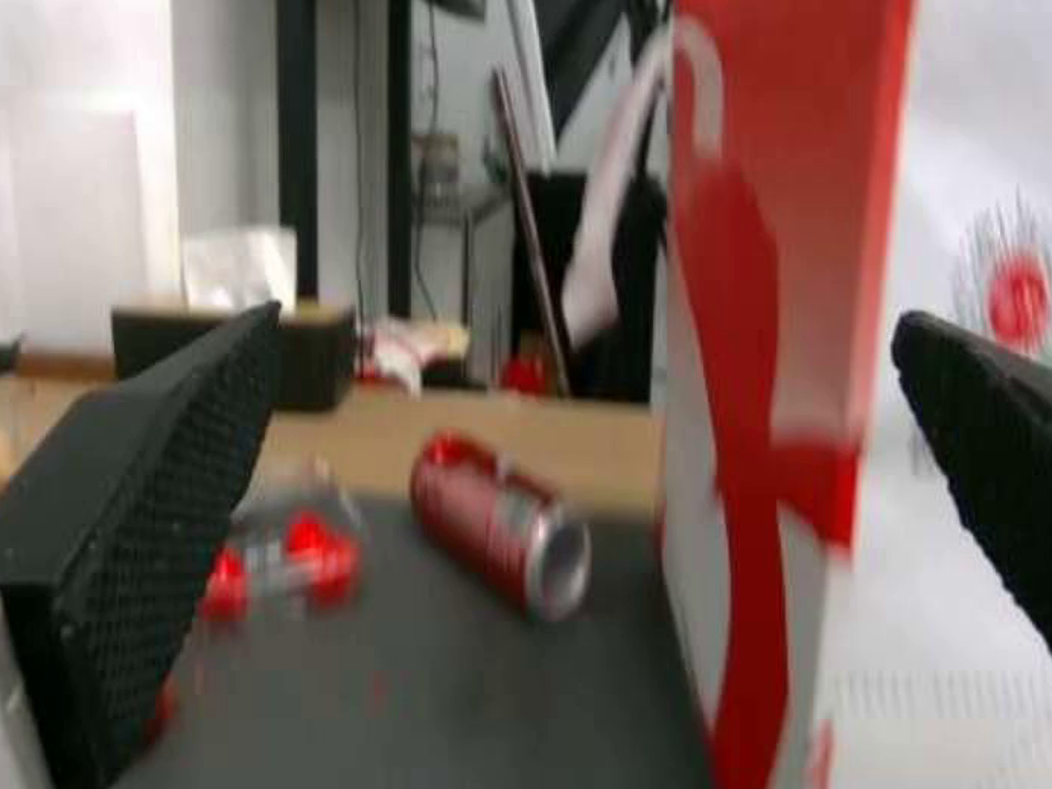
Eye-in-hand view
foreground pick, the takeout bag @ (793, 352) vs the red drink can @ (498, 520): The takeout bag
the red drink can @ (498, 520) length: 146 millimeters
